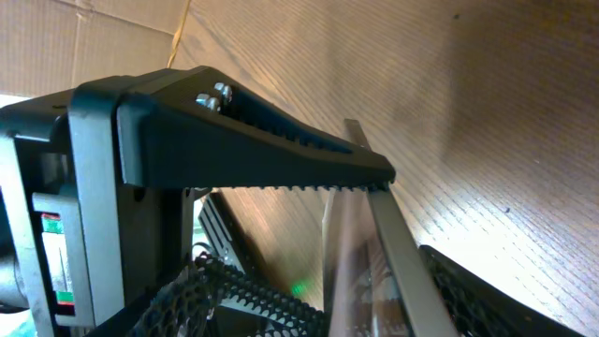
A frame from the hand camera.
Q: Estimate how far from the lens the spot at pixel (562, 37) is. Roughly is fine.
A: Roughly 0.19 m
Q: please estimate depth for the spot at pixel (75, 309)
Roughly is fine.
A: Roughly 0.07 m
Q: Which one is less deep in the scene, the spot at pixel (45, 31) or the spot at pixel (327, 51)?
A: The spot at pixel (327, 51)
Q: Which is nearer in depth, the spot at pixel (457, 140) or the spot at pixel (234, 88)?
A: The spot at pixel (234, 88)
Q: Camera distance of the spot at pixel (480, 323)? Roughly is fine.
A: Roughly 0.06 m
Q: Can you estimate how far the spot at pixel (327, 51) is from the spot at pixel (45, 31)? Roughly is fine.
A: Roughly 0.56 m
